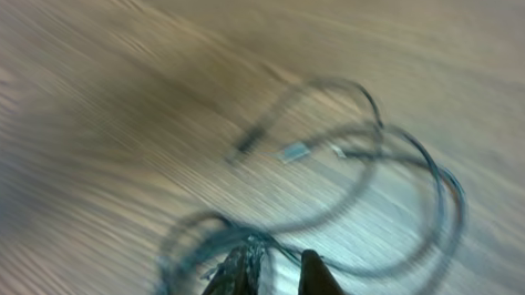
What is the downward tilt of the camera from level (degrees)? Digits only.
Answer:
66
